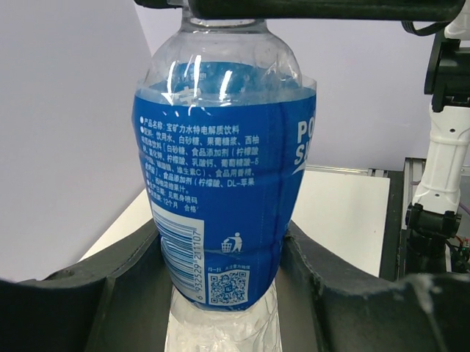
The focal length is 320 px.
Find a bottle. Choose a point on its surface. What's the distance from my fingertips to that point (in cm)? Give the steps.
Where the fingertips would meet: at (225, 216), depth: about 14.9 cm
Bottle: at (226, 97), depth: about 7.8 cm
Forward = object depth - fingertip depth = 7.8 - 14.9 = -7.1 cm
Right of the fingertips: about 0.3 cm
Down from the fingertips: about -3.7 cm
Straight-line distance = sqrt(forward^2 + right^2 + down^2) = sqrt((-7.1)^2 + 0.3^2 + (-3.7)^2) = 8.0 cm
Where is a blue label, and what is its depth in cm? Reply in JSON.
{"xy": [224, 154], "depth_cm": 8.1}
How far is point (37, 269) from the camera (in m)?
0.725
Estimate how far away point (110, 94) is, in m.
0.857
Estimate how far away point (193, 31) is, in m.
0.083
